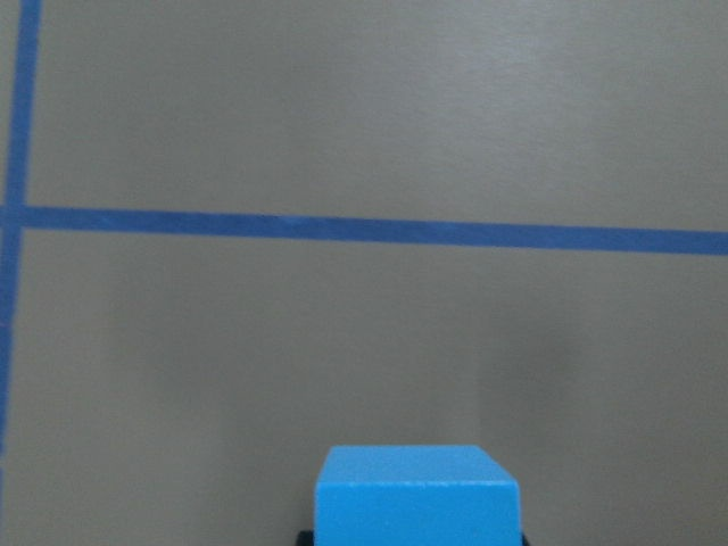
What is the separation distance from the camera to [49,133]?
0.784ft

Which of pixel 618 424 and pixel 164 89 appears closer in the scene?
pixel 618 424

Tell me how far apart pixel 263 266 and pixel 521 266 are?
0.365ft

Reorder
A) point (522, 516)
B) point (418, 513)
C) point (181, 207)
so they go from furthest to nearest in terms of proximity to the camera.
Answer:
point (181, 207)
point (522, 516)
point (418, 513)

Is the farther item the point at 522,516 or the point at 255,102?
the point at 255,102

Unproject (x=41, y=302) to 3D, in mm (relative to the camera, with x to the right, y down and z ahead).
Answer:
(-142, 14, 230)

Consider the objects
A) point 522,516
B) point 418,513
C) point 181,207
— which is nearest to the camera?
point 418,513

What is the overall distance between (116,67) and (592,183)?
0.724 feet

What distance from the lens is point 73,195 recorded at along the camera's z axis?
0.771ft

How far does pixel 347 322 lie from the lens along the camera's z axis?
224 mm

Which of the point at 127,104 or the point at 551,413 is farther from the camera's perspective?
the point at 127,104

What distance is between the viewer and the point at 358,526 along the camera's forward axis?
0.425 feet

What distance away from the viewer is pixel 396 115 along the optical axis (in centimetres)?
23.4

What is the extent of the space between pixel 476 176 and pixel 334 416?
0.393 ft

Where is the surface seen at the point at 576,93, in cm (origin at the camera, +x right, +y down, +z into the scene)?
(9.4, -7.9, 23.3)

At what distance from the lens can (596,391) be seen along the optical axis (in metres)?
0.216

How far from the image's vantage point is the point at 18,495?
8.70 inches

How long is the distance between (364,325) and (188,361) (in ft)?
0.252

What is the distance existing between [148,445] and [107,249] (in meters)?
0.087

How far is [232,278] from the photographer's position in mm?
228

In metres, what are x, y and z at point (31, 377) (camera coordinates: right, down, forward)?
(-0.144, 0.046, 0.226)

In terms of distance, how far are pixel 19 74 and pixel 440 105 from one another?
0.195 m

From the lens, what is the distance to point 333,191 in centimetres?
23.1
